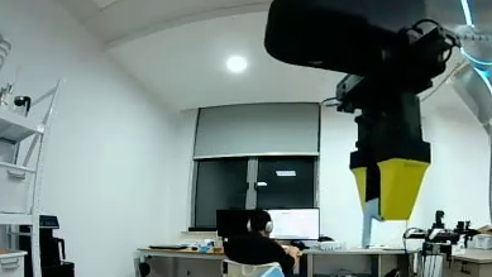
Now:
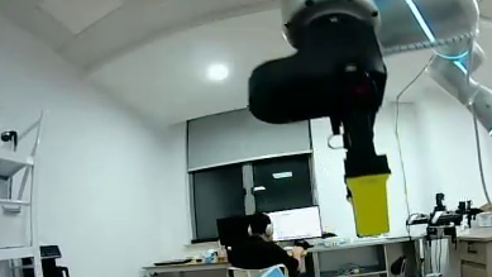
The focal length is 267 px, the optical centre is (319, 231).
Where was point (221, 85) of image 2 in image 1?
[239, 77]
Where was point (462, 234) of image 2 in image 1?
[457, 253]
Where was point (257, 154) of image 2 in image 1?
[264, 150]
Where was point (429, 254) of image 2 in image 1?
[422, 270]
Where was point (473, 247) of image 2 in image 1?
[467, 267]
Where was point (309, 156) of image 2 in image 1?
[315, 158]
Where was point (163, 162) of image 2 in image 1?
[171, 146]
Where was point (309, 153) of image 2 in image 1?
[315, 155]
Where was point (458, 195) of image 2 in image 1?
[458, 215]
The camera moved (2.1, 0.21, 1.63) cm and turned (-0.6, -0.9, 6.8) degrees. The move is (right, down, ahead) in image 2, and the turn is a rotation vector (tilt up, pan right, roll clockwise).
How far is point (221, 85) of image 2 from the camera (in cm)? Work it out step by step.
Match in image 1: (239, 77)
Lens distortion: too large to triangulate
Depth by eye ≈ 227.9 cm
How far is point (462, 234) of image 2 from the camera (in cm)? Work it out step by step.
Match in image 1: (457, 253)
Lens distortion: too large to triangulate
Depth by eye ≈ 184.0 cm
